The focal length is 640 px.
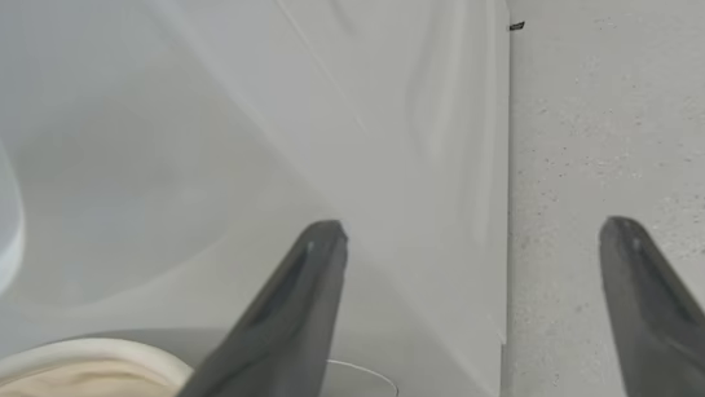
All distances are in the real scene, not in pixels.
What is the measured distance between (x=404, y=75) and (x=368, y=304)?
0.124 meters

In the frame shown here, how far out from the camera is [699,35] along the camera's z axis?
0.579 m

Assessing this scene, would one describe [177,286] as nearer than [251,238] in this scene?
No

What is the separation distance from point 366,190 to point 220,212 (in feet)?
0.203

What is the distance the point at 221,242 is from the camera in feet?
0.988

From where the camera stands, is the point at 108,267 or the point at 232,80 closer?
the point at 232,80

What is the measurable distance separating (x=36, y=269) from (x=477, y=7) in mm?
384

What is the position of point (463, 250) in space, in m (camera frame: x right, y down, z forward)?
(0.070, 0.033, 0.406)

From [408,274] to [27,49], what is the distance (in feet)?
0.610

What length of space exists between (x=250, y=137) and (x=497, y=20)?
18.28 inches

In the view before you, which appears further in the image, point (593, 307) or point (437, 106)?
point (593, 307)

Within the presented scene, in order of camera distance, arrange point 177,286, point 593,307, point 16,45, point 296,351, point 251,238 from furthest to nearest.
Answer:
point 593,307, point 177,286, point 251,238, point 16,45, point 296,351

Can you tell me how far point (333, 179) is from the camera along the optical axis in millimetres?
269

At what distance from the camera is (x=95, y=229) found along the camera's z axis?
0.308 m

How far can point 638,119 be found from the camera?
1.823 feet

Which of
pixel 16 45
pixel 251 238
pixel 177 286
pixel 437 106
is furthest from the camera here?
pixel 437 106

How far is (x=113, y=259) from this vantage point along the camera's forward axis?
329mm

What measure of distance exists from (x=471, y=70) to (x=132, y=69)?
0.325m

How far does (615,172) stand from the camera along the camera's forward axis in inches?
20.99

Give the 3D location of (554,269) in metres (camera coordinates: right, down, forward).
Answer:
(0.163, 0.059, 0.509)

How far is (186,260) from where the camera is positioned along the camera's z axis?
0.320m

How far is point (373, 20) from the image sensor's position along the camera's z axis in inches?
12.82

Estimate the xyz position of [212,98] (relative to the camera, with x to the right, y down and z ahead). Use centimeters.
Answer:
(-4.6, -3.4, 22.5)
